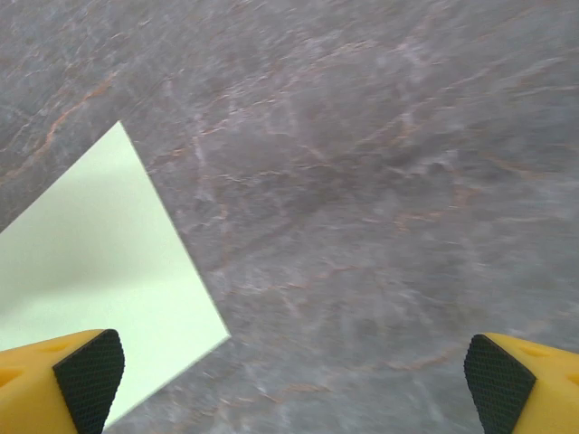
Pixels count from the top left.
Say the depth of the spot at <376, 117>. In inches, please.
about 8.0 in
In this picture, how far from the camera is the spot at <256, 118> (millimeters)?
about 232 mm
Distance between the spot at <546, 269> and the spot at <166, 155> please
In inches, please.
about 9.3 in
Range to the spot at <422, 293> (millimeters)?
about 176 mm
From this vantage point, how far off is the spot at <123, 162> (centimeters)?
about 26.7 cm
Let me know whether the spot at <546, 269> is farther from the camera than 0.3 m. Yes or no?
no
